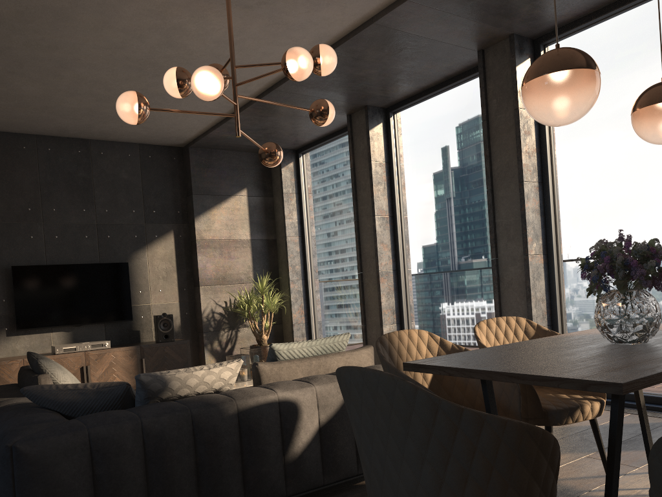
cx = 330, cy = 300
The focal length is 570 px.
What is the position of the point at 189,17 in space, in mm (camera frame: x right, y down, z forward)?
(-1016, -2030, 4088)

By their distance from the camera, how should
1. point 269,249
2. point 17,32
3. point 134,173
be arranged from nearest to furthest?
point 17,32
point 134,173
point 269,249

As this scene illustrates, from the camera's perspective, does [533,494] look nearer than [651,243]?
Yes

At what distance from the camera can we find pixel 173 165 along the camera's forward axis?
746cm

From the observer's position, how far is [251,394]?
2635 millimetres

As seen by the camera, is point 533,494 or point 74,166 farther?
point 74,166

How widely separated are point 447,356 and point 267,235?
6.22 m

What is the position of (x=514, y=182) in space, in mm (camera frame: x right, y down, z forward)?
(1532, -991, 4772)

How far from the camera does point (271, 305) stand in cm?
728

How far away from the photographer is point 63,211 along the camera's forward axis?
669 centimetres

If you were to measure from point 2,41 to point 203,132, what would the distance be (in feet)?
9.34

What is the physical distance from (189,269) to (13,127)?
8.31 ft

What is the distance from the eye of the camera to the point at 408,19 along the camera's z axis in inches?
168

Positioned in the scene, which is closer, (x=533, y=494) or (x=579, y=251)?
(x=533, y=494)

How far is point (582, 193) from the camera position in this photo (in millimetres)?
4564

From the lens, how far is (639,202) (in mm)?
4209

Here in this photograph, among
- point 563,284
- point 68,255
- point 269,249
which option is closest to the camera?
point 563,284

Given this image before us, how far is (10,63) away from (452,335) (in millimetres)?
4629

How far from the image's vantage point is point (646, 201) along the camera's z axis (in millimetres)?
4166

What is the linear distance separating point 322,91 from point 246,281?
2991 millimetres

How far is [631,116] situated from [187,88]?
2.58 m

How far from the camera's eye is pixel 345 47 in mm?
4680

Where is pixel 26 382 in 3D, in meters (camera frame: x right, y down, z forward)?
(-1.71, 0.46, 3.21)
